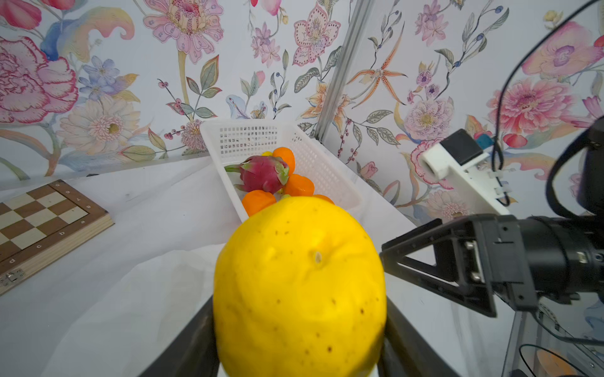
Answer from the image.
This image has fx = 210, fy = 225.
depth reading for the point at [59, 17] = 33.6 cm.
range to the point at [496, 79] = 47.0 cm.
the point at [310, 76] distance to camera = 70.8 cm.
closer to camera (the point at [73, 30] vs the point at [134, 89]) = The point at [73, 30].
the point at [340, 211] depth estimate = 8.9 cm.
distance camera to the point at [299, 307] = 6.3 cm.
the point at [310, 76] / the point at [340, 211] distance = 70.9 cm.
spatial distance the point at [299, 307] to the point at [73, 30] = 54.8 cm.
